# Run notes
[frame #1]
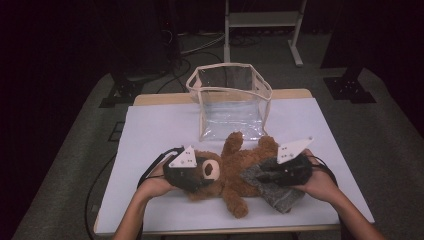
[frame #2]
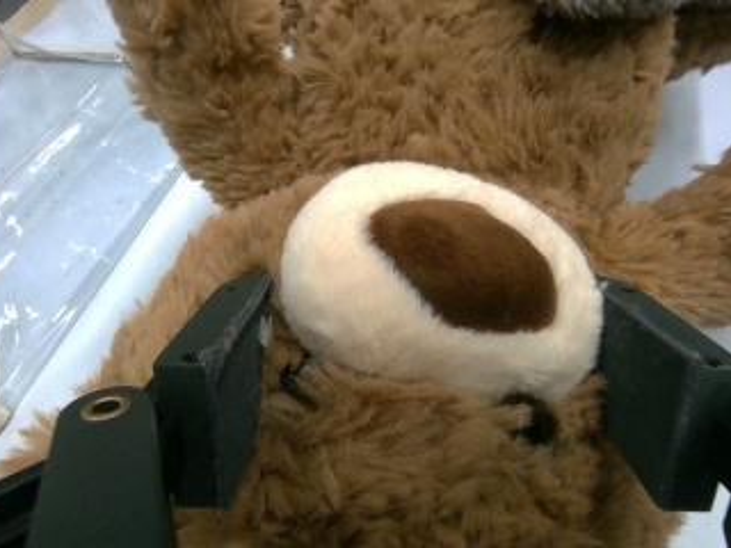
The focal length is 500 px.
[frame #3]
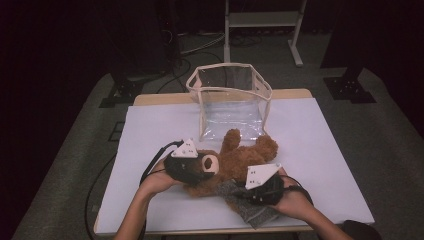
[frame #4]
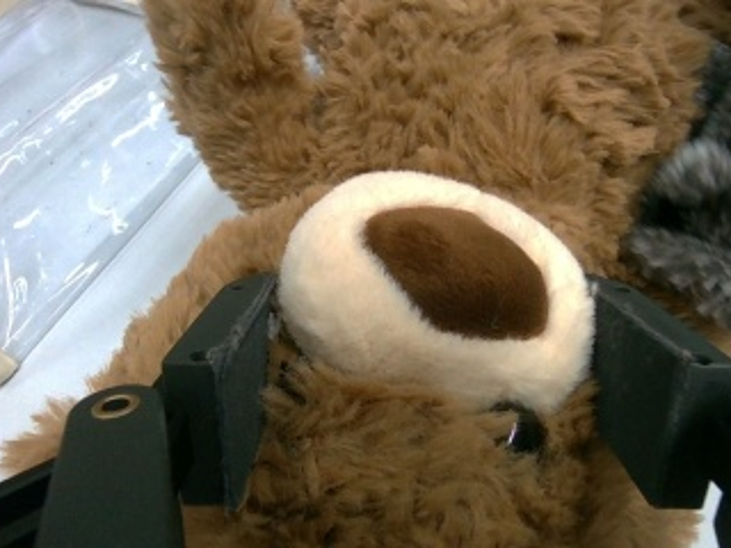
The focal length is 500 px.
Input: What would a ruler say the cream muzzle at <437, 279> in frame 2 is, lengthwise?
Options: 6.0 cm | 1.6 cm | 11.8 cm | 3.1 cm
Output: 6.0 cm
